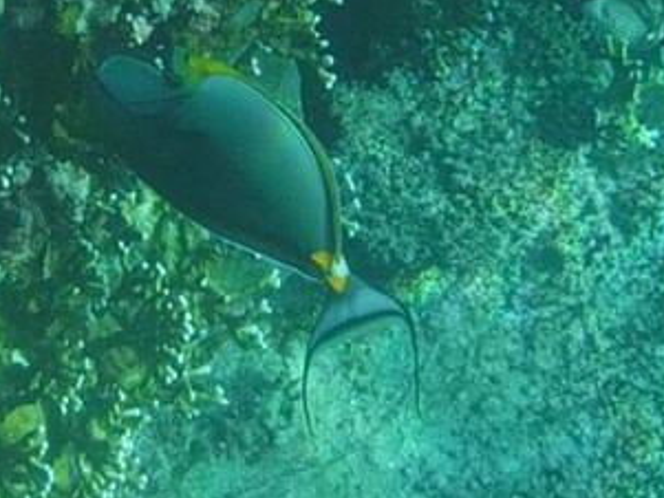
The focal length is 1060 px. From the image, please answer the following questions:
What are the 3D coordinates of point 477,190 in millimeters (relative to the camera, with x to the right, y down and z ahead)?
(697, -305, 5888)

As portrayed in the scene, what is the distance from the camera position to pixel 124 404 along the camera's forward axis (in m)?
4.86

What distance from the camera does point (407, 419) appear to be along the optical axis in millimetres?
5756

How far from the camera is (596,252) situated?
6.33 m

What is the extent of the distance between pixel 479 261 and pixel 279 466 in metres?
1.51

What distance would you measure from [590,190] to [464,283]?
3.31 ft

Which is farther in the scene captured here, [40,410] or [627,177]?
[627,177]

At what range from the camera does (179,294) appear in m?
4.85

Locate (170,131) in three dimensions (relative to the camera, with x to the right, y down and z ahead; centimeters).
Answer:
(-32, -23, 209)

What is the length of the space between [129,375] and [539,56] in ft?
9.71

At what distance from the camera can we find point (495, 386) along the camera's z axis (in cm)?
590

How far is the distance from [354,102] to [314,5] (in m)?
0.58

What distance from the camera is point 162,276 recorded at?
15.8 ft

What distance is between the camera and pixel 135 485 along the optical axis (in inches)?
206

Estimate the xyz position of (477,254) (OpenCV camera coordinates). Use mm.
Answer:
(702, 27, 5947)

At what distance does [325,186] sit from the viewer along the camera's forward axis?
2100mm

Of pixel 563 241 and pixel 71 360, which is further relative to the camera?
pixel 563 241

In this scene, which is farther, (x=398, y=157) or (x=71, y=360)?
(x=398, y=157)

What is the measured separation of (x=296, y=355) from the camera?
216 inches

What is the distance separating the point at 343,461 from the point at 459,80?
2.08 meters

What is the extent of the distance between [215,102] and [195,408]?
11.5 ft
